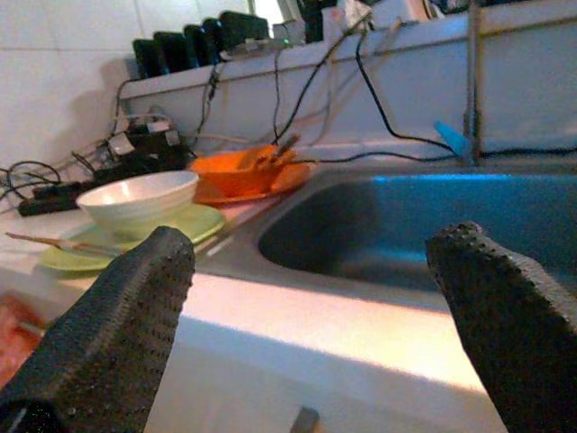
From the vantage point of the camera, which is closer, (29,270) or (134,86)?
(29,270)

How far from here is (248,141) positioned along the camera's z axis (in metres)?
0.83

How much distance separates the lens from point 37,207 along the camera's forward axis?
729 millimetres

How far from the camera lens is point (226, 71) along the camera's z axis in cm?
78.0

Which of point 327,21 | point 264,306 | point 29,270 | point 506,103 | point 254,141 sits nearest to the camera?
point 264,306

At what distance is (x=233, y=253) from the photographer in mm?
410

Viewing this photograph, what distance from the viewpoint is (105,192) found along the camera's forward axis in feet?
1.71

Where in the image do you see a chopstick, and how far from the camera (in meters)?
(54, 242), 0.485 meters

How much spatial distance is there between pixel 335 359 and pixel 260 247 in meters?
0.22

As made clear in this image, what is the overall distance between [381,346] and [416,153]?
19.34 inches

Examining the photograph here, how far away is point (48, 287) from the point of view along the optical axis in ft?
1.39

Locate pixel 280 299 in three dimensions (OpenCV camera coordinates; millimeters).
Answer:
(-6, 74, 308)

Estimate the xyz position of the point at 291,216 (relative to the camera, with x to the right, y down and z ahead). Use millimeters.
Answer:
(5, 8, 544)

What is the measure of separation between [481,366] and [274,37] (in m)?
0.91

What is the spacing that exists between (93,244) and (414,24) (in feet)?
1.89

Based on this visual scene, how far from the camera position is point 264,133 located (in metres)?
0.80

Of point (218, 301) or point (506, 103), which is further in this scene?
point (506, 103)

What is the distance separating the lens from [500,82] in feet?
1.86
